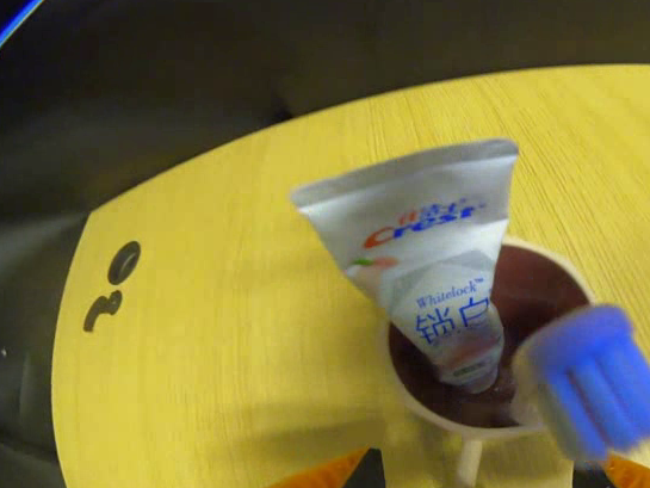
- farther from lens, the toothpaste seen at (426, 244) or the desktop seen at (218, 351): desktop
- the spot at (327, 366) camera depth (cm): 22.4
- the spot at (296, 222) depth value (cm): 30.9
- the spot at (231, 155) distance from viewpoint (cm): 41.1
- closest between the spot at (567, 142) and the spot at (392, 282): spot at (392, 282)
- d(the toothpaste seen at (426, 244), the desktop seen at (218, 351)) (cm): 21.1
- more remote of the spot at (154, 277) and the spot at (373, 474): spot at (154, 277)
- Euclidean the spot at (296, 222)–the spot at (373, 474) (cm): 22.1
